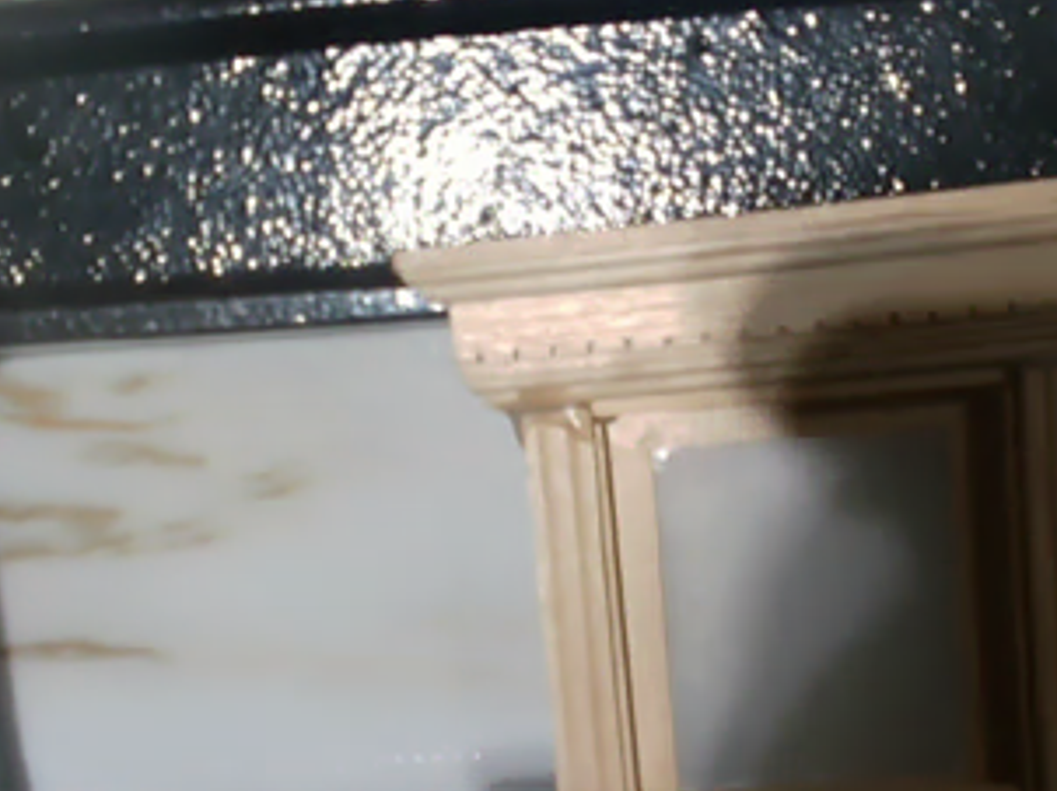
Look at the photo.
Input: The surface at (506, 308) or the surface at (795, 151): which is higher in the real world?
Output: The surface at (506, 308).
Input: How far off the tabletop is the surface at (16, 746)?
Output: 0.0 centimeters.
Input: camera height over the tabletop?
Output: 22.1 centimeters.
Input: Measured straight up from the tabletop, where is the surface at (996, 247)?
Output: 2.2 centimeters.
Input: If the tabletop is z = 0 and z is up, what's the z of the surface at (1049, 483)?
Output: 1.6 centimeters.
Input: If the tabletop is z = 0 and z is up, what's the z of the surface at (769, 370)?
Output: 1.9 centimeters.
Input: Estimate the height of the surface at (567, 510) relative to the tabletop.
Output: 1.7 centimeters.
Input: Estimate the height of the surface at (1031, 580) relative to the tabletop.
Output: 1.6 centimeters.
